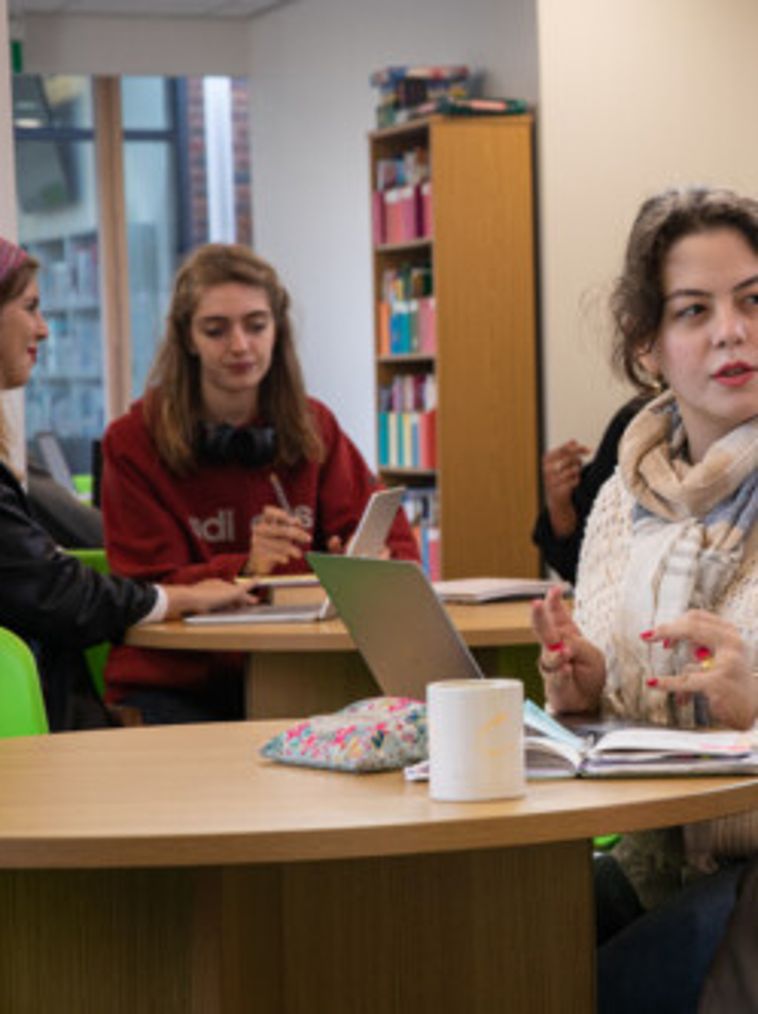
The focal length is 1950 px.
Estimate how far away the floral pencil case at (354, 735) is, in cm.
213.1
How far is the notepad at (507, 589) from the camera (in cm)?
406.6
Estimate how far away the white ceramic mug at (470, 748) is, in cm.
187.1
